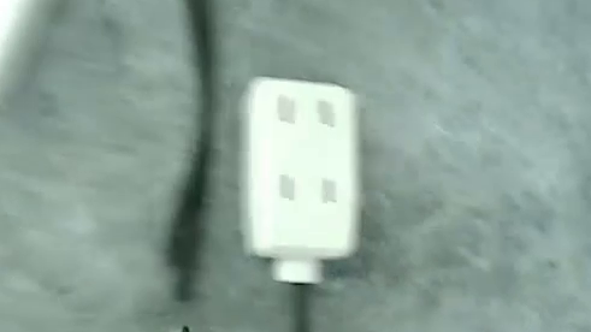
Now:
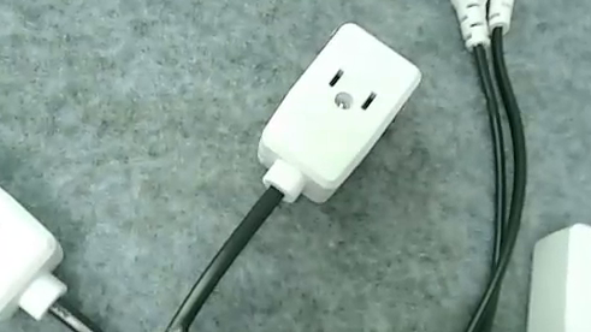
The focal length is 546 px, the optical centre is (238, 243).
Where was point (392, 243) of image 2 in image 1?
[83, 137]
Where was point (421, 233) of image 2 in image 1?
[115, 122]
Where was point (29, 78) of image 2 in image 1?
out of view
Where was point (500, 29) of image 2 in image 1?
out of view
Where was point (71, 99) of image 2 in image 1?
out of view
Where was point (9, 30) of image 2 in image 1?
out of view
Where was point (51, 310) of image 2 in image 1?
out of view
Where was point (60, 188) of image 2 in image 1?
out of view
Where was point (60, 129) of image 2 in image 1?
out of view
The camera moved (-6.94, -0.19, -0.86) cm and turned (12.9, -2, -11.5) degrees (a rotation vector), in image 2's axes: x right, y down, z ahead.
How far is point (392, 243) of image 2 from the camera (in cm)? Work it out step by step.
In image 1: (83, 137)
Lens distortion: small
Corrected for the turn = (83, 137) rotated by (-12.9, 2, 11.5) degrees = (118, 235)
Parallax in x = 118 − 392 = -274 px
Pixels from centre = 118 − 238 = -120 px
Depth = (focal length × move right − pixels from centre × move ahead) / parallax = (546 × (-6.94) − (-120) × (-0.86)) / (-274) = (-3789.24 − 103.2) / (-274) = -3892.44 / (-274) = 14.2 cm
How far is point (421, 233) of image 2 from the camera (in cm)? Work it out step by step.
In image 1: (115, 122)
Lens distortion: small
Corrected for the turn = (115, 122) rotated by (-12.9, 2, 11.5) degrees = (152, 227)
Parallax in x = 152 − 421 = -269 px
Pixels from centre = 152 − 238 = -86 px
Depth = (focal length × move right − pixels from centre × move ahead) / parallax = (546 × (-6.94) − (-86) × (-0.86)) / (-269) = (-3789.24 − 73.96) / (-269) = -3863.2 / (-269) = 14.4 cm
